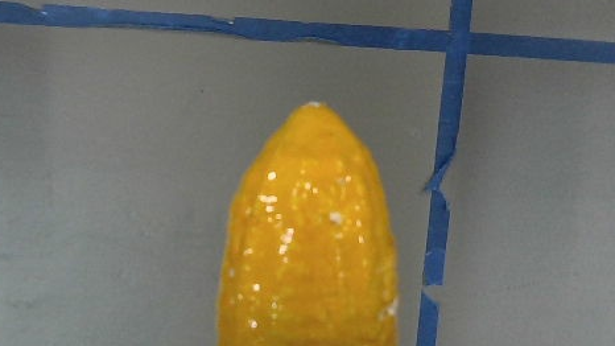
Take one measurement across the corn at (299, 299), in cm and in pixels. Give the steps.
Physical size ≈ 3.9 cm
Edges: (219, 299), (397, 299)
Size in the image = 397 - 219 = 178 px
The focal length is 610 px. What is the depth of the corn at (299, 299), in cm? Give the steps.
Depth = focal length × physical size / size in the image = 610 × 3.9 / 178 = 13.4 cm
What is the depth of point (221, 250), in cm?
31.4
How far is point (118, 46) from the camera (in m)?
0.30
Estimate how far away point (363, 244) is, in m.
0.13
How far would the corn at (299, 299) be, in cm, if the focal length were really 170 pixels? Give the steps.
Depth = focal length × physical size / size in the image = 170 × 3.9 / 178 = 3.7 cm
